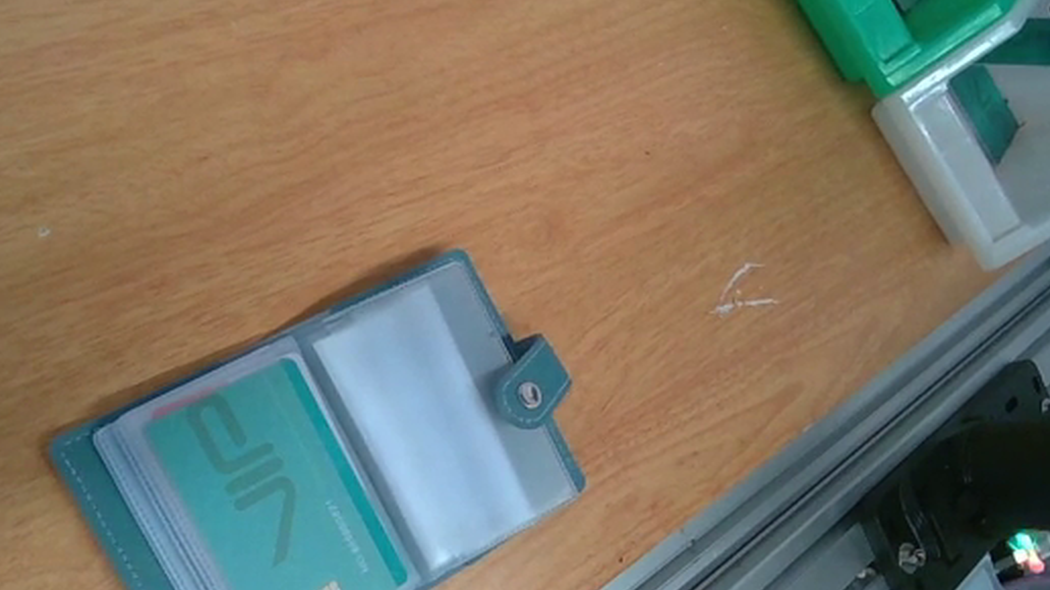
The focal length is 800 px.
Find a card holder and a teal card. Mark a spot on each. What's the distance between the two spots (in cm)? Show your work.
Card holder: pixel (283, 495), depth ≈ 25.1 cm
Teal card: pixel (253, 458), depth ≈ 24.8 cm
Offset across the image ≈ 1.5 cm
Depth offset = 25.1 - 24.8 = 0.3 cm
Straight-line distance = √(offset across the image² + depth offset²) = √(1.5² + 0.3²) = 1.5 cm
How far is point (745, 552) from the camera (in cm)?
36.6
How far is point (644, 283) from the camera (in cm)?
35.8
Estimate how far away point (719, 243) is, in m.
0.386
